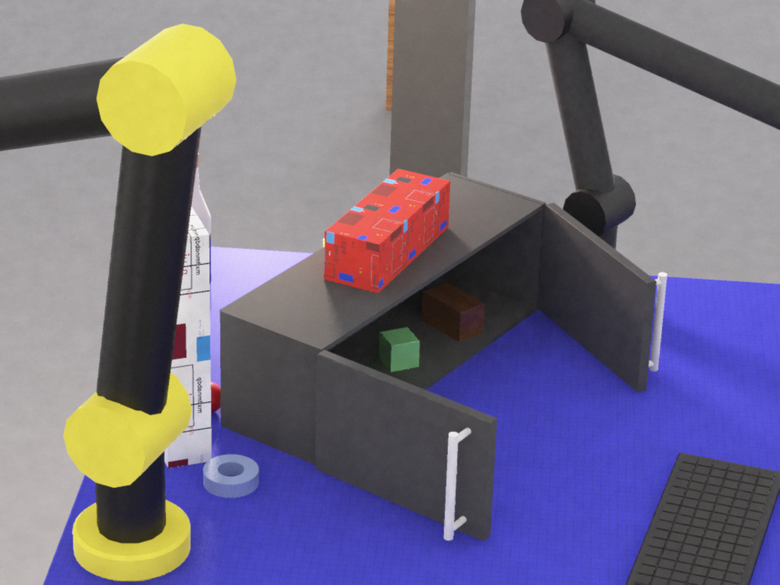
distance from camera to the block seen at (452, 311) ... 9.9 feet
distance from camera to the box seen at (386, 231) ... 9.3 feet
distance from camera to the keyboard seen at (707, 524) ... 8.7 feet
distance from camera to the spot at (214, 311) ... 10.2 feet
